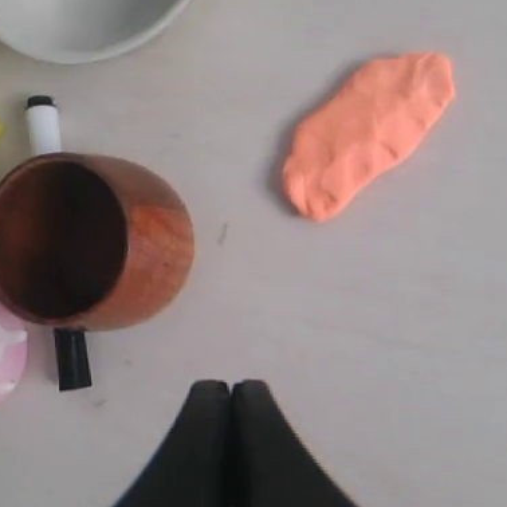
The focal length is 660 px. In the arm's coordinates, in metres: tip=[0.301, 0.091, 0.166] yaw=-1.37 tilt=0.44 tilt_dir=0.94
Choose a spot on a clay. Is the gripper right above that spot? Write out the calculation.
Clay: at (380, 117)
Going straight down, the gripper lands at: (346, 311)
Offset right in the picture: about 0.013 m
Offset up in the picture: about 0.085 m
Picture right, in the arm's axes = (cos(yaw), sin(yaw)) = (cos(-1.37), sin(-1.37)) = (0.199, -0.980)
Picture up, in the arm's axes = (-sin(yaw), cos(yaw)) = (0.980, 0.199)
Move = offset right * picture right + offset up * picture up = 0.013 * (0.199, -0.980) + 0.085 * (0.980, 0.199) = (0.086, 0.004) m
New position = tip + move = (0.301, 0.091) + (0.086, 0.004) = (0.387, 0.095) m
Distance to move = sqrt(0.086^2 + 0.004^2) = 0.086 m
Lined up (within 0.02 m)? 0.086 >= 0.02, so no
